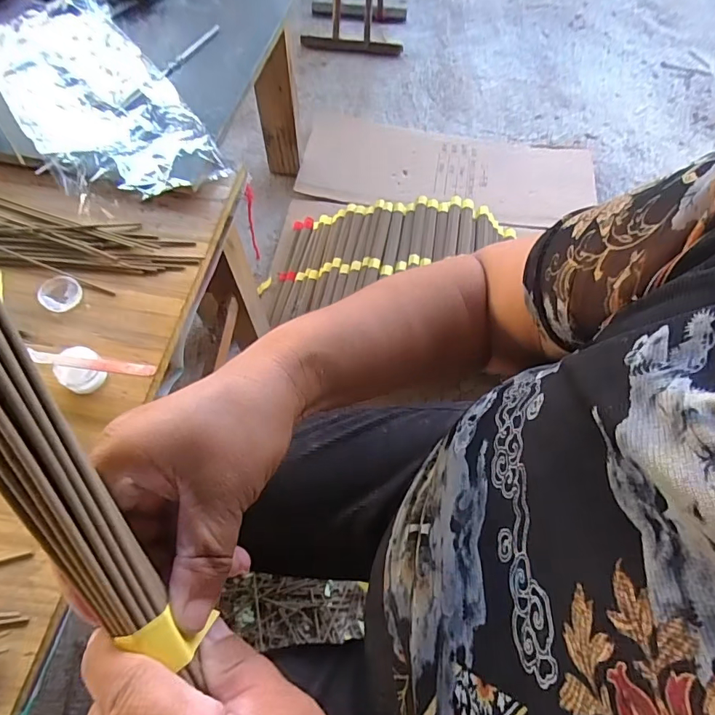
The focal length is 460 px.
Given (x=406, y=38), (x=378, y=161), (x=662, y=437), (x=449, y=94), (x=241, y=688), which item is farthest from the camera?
(x=406, y=38)

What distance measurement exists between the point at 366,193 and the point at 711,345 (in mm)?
1062

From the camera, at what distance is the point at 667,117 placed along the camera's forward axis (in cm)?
127.7

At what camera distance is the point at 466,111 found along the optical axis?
50.66 inches

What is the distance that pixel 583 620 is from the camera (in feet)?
0.484

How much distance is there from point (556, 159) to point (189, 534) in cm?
131.4

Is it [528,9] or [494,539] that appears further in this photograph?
[528,9]

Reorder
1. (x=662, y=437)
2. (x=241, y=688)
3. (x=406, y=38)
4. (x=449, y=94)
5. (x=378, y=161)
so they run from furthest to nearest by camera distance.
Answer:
(x=406, y=38), (x=449, y=94), (x=378, y=161), (x=241, y=688), (x=662, y=437)

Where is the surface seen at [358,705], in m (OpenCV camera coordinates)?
(0.001, 0.261, 0.327)

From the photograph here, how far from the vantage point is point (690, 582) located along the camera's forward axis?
128mm

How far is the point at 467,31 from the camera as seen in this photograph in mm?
1503

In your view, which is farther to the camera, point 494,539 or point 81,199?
point 81,199

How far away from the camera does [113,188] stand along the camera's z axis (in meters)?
0.505

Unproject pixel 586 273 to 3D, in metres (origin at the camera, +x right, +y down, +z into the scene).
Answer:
(0.113, -0.040, 0.224)

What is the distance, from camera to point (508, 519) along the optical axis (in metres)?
0.195

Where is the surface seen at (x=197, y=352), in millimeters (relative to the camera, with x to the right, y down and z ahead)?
(-322, -7, 935)

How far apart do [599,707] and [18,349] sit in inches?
8.56

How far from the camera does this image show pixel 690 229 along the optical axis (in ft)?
0.606

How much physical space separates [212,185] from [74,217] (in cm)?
14.8

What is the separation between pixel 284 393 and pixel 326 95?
54.17 inches

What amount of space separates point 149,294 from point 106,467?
0.341 meters

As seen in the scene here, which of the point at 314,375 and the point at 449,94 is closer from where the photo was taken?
the point at 314,375

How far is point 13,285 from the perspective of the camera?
47.5 centimetres
